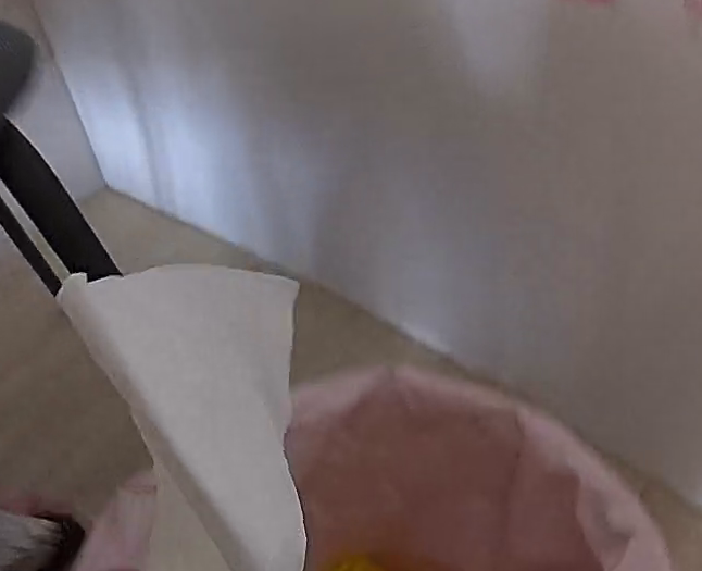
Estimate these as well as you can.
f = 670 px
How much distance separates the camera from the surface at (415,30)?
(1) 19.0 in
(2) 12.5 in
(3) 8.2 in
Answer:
1
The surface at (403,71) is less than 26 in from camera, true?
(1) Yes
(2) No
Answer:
1
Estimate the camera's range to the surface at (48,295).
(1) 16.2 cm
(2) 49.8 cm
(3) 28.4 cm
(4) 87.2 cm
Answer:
4
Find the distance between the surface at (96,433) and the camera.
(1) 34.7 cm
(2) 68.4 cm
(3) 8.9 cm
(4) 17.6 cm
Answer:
2
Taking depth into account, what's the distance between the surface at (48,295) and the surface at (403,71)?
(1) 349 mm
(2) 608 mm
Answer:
2
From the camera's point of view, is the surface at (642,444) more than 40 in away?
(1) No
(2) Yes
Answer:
1
